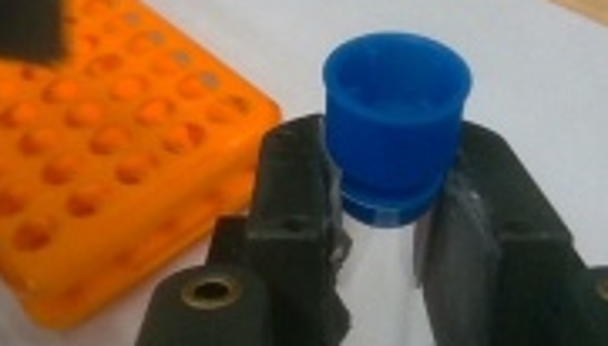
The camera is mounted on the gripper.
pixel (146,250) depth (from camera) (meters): 0.295
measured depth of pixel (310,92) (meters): 0.377
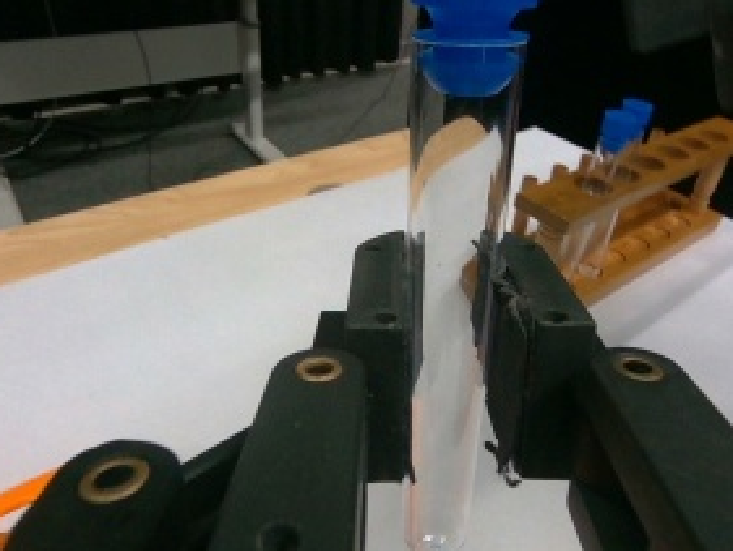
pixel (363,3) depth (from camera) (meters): 2.398
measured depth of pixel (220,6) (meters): 1.983
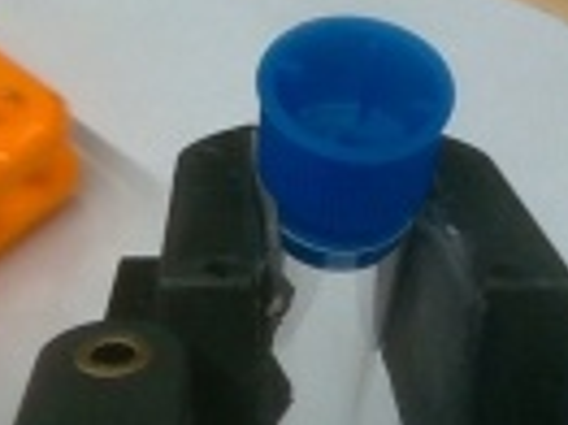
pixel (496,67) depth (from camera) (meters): 0.368
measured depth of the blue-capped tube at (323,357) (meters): 0.095
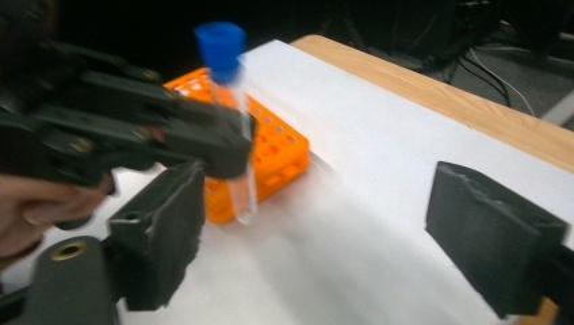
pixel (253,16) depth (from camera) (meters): 1.244
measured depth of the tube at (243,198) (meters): 0.161
